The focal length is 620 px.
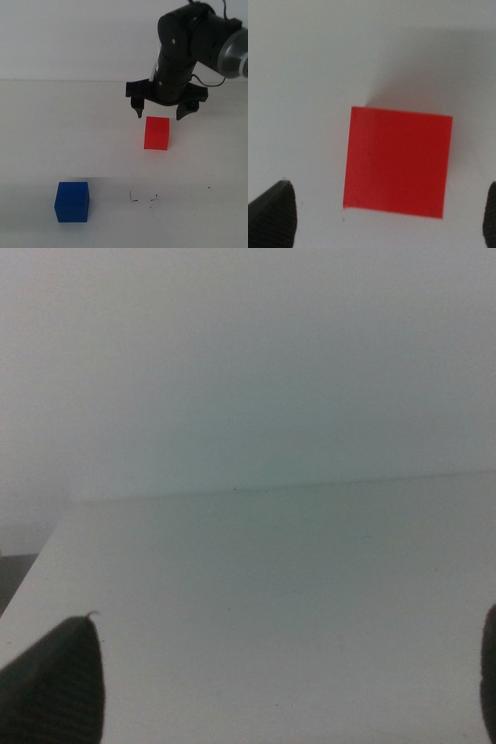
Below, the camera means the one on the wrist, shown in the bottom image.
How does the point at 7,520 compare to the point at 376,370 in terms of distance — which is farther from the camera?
the point at 7,520

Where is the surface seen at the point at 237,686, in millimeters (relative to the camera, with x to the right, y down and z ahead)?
(-6, 118, 386)

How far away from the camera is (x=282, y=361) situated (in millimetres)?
588

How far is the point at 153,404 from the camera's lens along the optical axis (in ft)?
1.998

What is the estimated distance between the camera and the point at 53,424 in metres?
0.621

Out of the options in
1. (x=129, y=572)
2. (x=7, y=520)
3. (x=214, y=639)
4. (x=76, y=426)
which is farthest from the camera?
(x=7, y=520)

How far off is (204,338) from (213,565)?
213 mm

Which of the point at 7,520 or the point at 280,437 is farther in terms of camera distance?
the point at 7,520

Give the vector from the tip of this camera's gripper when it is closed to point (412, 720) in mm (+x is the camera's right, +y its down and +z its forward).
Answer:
(84, 95, 230)

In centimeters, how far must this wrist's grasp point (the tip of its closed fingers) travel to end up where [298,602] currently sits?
34.5

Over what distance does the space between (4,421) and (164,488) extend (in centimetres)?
16.6

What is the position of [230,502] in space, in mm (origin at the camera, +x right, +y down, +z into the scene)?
(-17, 6, 626)

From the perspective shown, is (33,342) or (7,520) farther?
(7,520)

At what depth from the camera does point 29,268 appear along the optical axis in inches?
21.93

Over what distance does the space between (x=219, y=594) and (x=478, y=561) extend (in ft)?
0.673

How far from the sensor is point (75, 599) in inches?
19.35

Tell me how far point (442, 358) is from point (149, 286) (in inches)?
10.97

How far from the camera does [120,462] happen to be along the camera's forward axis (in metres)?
0.637

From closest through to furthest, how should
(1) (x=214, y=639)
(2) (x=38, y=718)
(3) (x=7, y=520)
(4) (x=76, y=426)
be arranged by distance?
(2) (x=38, y=718), (1) (x=214, y=639), (4) (x=76, y=426), (3) (x=7, y=520)

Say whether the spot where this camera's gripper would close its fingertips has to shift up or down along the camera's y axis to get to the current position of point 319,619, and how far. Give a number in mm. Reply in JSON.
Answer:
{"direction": "down", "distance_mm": 56}

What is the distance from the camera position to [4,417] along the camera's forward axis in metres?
0.618

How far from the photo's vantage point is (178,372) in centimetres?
59.5

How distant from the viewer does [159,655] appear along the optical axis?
0.419m

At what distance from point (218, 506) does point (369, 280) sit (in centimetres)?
25.4

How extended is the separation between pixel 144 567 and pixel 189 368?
19.5 cm

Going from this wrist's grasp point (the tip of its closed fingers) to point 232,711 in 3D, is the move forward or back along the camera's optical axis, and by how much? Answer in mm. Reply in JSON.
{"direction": "forward", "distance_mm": 249}

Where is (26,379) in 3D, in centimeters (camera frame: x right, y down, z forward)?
(-20.9, -11.0, 60.1)
